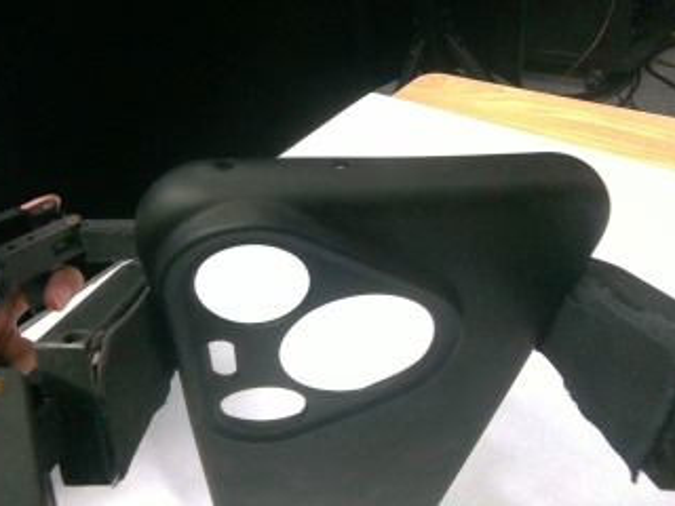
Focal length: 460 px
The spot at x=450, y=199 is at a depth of 6.9 cm.
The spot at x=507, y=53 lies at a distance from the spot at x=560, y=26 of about 15.9 cm.
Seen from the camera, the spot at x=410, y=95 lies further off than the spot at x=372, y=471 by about 45.2 cm.
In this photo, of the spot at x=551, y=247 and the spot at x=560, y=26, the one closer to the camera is the spot at x=551, y=247.
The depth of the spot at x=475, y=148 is 42.7 cm.
